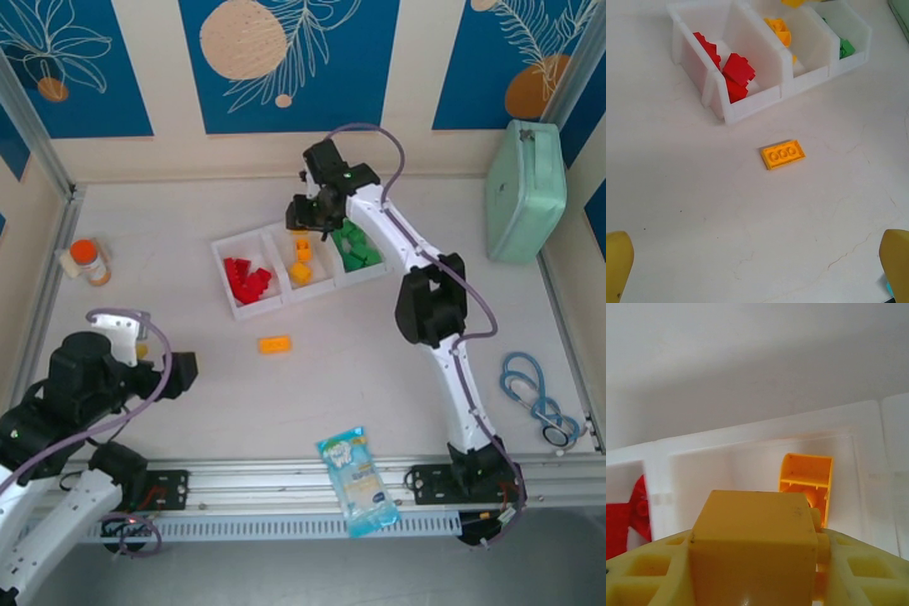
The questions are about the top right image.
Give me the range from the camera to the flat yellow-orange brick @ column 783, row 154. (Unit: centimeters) 37.1 cm
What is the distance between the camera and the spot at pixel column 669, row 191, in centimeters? 30.2 cm
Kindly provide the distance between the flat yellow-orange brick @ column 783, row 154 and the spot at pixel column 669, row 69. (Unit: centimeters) 21.9 cm
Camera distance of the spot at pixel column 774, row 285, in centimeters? 29.7 cm
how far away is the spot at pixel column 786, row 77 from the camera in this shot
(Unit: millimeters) 374 mm
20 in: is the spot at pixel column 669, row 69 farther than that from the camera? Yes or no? no
